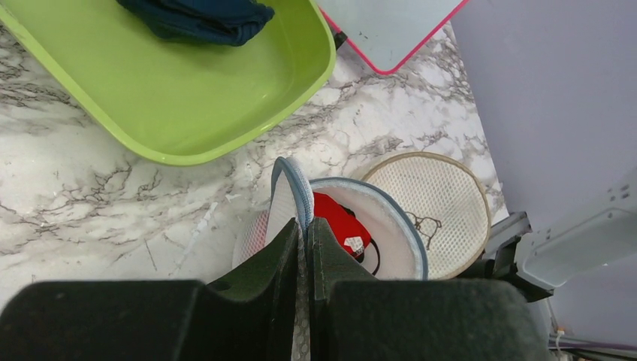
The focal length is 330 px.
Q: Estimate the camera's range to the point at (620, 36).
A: The point at (620, 36) appears at a camera distance of 57.0cm.
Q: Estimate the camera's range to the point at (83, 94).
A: The point at (83, 94) appears at a camera distance of 22.9cm.
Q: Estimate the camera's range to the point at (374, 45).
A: The point at (374, 45) appears at a camera distance of 47.6cm.
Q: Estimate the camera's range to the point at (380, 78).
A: The point at (380, 78) appears at a camera distance of 55.5cm.
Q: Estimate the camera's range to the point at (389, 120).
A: The point at (389, 120) appears at a camera distance of 54.7cm.
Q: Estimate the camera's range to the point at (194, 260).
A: The point at (194, 260) appears at a camera distance of 32.6cm.
